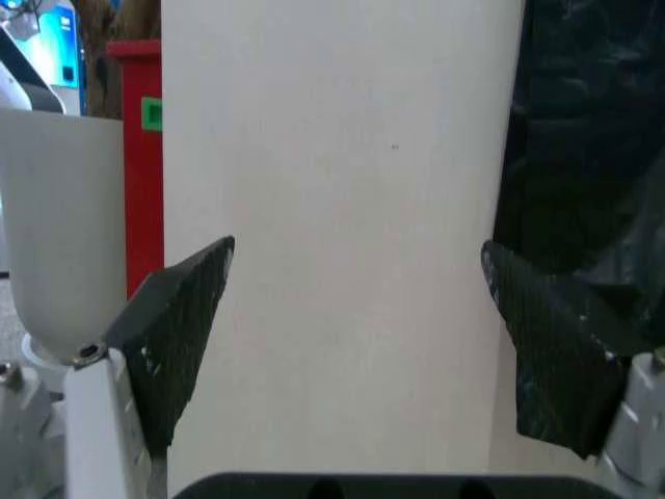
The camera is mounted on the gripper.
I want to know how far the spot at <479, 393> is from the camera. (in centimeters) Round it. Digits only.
39

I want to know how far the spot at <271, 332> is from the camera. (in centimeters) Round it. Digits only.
42

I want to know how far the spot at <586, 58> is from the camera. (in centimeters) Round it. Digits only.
30

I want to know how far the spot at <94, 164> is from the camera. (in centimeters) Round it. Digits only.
62

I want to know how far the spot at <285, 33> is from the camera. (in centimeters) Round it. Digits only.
36

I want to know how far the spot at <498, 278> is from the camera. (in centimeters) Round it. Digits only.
11

